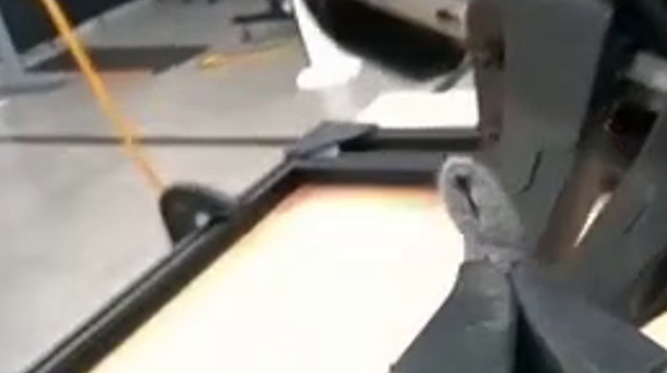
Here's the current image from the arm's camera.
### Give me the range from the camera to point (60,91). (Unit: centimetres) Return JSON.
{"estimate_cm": 476.2}

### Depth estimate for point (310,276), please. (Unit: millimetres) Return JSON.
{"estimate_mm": 569}

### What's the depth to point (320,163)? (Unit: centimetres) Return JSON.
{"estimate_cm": 70.6}

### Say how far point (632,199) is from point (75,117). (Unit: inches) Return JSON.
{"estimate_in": 169.3}

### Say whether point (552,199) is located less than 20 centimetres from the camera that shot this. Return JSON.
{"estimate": true}

